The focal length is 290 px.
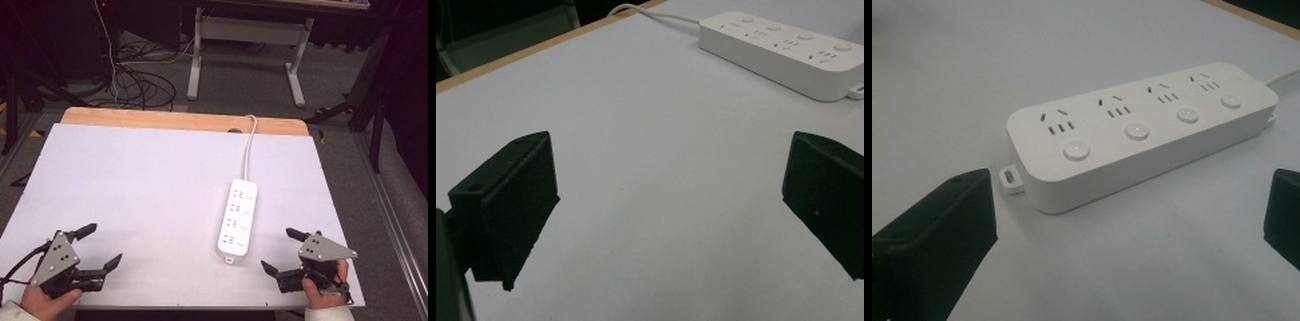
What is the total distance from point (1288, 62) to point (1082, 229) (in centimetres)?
32.0

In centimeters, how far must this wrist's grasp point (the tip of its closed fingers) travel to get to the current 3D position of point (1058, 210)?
6.9

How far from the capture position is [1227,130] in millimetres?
201

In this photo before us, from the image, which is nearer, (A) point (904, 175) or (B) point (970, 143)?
(A) point (904, 175)

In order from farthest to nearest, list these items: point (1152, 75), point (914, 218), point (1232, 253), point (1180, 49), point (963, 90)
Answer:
point (1180, 49)
point (1152, 75)
point (963, 90)
point (1232, 253)
point (914, 218)

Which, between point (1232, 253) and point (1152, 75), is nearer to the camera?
point (1232, 253)

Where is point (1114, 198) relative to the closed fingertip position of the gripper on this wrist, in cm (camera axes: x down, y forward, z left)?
(1.8, 7.3, -0.6)

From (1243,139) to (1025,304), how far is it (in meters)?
0.193

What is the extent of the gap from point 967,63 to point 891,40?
0.093m

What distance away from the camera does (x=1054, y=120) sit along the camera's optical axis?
18.6 cm

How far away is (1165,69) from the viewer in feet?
0.977

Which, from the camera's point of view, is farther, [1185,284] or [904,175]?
[904,175]

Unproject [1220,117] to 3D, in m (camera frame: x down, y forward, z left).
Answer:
(-0.030, 0.198, -0.093)

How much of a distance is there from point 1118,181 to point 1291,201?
107 mm

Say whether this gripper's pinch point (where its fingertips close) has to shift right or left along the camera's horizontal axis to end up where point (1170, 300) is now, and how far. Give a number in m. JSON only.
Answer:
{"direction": "right", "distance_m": 0.030}

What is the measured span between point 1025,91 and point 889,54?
0.146m

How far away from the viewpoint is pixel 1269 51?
0.338 metres

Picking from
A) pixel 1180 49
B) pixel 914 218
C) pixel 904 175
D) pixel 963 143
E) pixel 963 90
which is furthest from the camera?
pixel 1180 49

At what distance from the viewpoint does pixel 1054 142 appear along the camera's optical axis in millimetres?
172

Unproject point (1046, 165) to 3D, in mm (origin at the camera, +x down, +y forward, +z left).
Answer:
(3, 160, 21)

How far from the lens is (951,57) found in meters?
0.290

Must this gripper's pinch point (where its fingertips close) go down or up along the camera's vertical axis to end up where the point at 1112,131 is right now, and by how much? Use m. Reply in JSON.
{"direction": "up", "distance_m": 0.024}

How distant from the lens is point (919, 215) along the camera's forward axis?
67 millimetres

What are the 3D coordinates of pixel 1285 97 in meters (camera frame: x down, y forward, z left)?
(-0.062, 0.275, -0.195)

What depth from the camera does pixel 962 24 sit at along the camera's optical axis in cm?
34.0

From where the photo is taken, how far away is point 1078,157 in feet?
0.534

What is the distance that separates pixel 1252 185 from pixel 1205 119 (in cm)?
5.7
